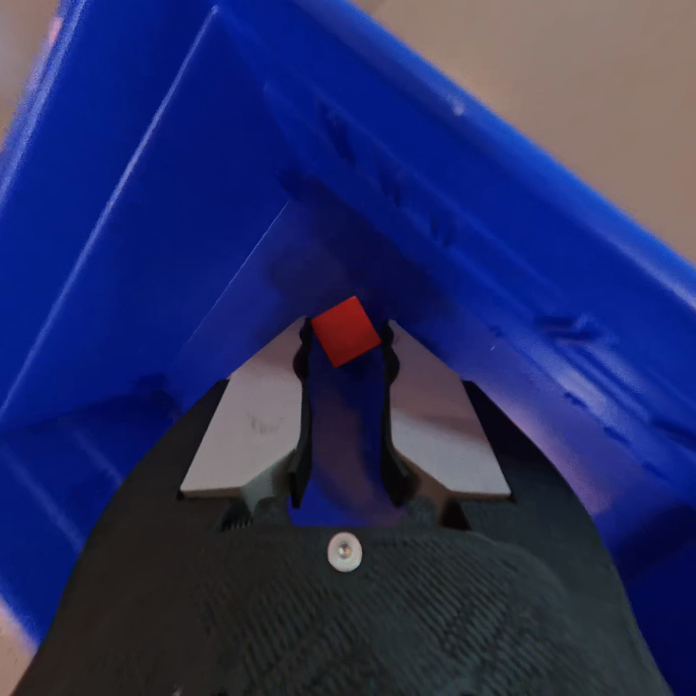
Input: Find out if the surface at (204,4) is farther than 6 in from the camera
a. Yes
b. No
Output: b
Input: How far does the camera sit from the red block at (346,331)?
a. 10.2 in
b. 5.1 in
c. 20.6 in
Output: b
Input: How much distance separates the camera from the blue box at (150,226)?
a. 4.7 in
b. 2.4 in
Output: a
Input: What's the camera's distance to the surface at (44,246)?
a. 3.9 in
b. 12.5 in
c. 6.9 in
d. 22.4 in
Output: a
Input: Range to the surface at (517,614)?
a. 0.8 in
b. 0.4 in
c. 1.7 in
d. 0.2 in
Output: c
Input: Could you estimate how far the surface at (428,201) is from the camera?
a. 1.7 in
b. 0.5 in
c. 3.3 in
d. 0.9 in
Output: c
